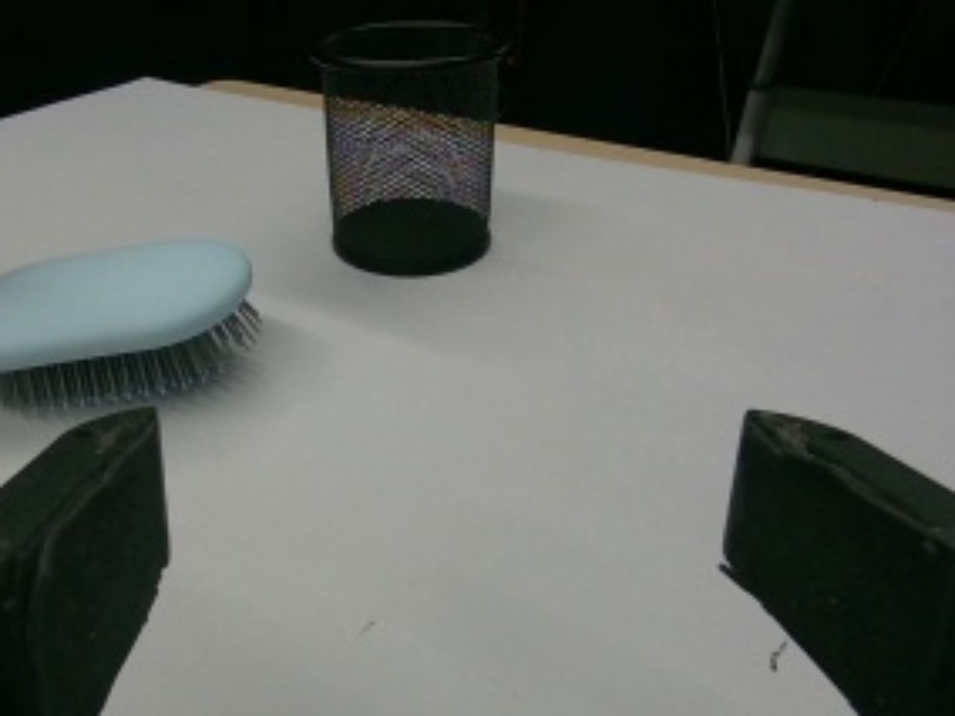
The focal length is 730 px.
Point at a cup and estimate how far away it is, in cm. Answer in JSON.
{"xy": [405, 72], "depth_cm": 29.5}
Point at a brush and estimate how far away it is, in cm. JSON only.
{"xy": [112, 327], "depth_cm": 25.7}
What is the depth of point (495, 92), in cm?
32.5
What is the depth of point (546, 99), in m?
1.920
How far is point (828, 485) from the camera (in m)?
0.079
